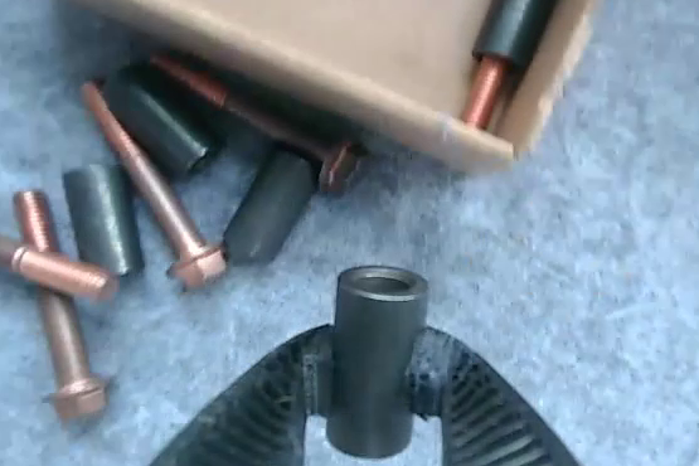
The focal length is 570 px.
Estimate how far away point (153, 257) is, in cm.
19.0
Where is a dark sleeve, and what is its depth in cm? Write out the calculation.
Position in the image: (380, 302)
Edge pixels: (334, 358), (409, 364)
Size in pixels = sqrt((409 - 334)**2 + (364 - 358)**2) = 75 px
True size ~ 1.4 cm
Depth = focal length * true size / size in pixels = 570 * 1.4 / 75 = 10.6 cm
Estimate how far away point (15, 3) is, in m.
0.186
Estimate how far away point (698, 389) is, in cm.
19.5
